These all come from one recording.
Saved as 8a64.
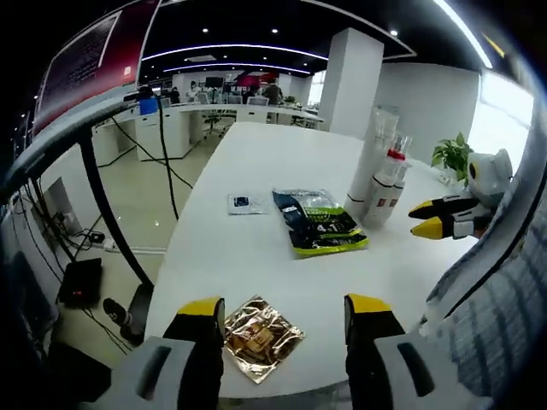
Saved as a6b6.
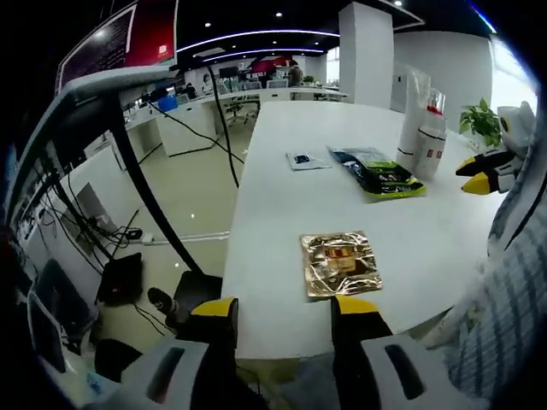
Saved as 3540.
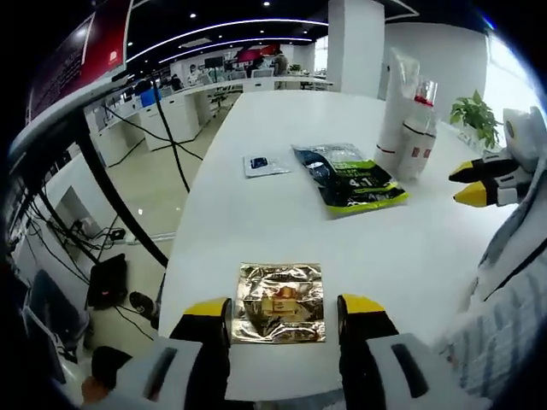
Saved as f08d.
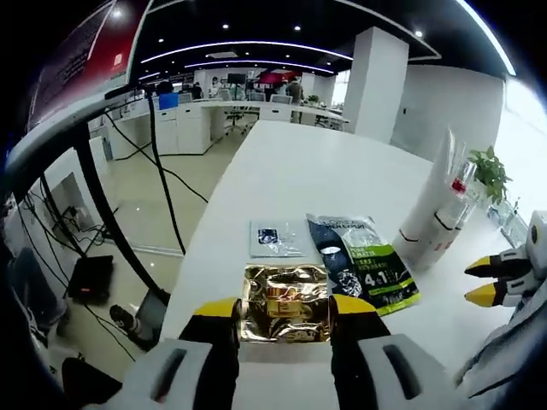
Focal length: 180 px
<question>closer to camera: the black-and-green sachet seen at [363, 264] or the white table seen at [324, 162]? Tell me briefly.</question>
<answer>The black-and-green sachet, it seems.</answer>
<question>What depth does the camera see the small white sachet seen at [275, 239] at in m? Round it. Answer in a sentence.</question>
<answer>It's roughly 0.21 m from the lens.</answer>
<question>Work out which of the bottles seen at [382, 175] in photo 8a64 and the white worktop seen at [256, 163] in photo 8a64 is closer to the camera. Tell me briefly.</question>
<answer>The bottles, it seems.</answer>
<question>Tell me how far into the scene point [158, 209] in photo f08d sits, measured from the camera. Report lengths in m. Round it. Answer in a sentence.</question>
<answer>Its depth is about 1.25 m.</answer>
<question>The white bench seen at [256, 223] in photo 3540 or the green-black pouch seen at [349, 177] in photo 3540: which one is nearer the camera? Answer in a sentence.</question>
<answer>The white bench is closest.</answer>
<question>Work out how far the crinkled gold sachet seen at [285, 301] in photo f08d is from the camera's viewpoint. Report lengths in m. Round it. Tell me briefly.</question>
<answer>Depth: 0.11 m.</answer>
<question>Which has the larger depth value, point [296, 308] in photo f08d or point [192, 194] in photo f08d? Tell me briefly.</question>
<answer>Point [192, 194] in photo f08d.</answer>
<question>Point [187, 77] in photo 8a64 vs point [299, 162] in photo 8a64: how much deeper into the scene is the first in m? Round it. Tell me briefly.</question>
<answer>by 3.07 m</answer>
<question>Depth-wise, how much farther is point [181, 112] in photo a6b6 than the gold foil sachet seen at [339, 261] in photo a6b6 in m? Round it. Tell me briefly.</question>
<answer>Roughly 1.66 m.</answer>
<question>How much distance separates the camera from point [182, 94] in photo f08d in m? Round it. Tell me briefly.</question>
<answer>Looks like 2.67 m.</answer>
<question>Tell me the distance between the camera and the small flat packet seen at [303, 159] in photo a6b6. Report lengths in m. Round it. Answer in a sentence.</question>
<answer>Its depth is about 0.28 m.</answer>
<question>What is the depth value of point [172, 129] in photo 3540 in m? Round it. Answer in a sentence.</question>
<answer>The camera is 1.85 m from point [172, 129] in photo 3540.</answer>
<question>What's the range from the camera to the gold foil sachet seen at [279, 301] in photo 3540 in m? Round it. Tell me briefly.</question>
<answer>0.12 m from the camera.</answer>
